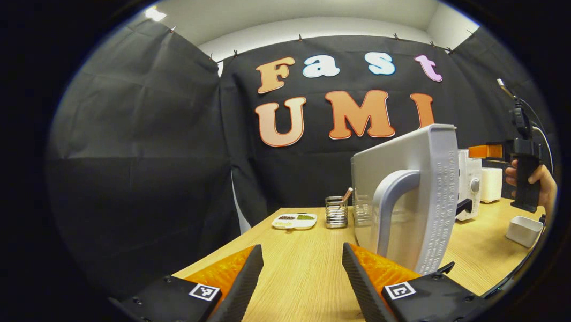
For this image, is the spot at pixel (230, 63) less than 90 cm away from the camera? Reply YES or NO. NO
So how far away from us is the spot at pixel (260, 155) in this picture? 98.9 cm
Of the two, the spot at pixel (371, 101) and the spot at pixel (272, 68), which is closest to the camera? the spot at pixel (371, 101)
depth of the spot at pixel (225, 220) 93.0 cm
